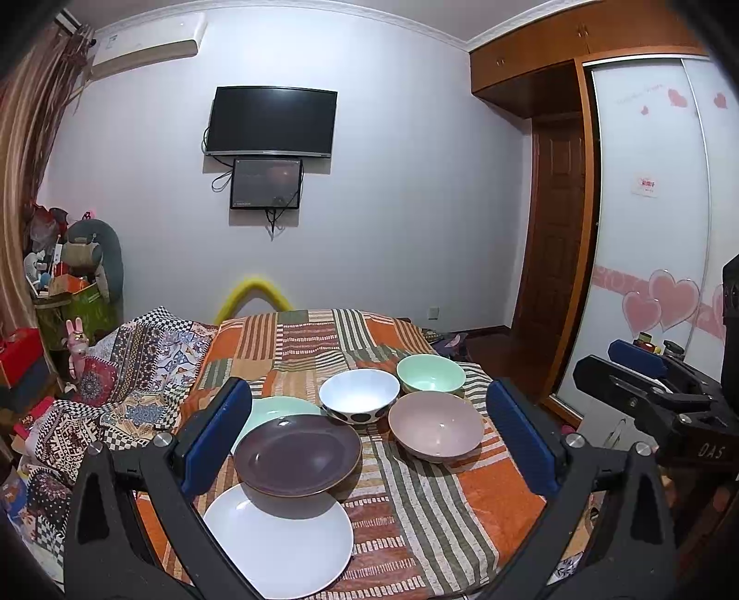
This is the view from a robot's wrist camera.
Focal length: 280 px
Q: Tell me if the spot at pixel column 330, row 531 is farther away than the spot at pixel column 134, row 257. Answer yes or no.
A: no
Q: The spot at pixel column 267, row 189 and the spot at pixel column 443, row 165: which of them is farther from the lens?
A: spot at pixel column 443, row 165
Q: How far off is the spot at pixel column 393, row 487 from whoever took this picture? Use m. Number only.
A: 0.34
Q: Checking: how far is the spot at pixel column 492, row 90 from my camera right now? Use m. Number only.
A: 1.57
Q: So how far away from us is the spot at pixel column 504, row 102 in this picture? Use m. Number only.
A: 1.72
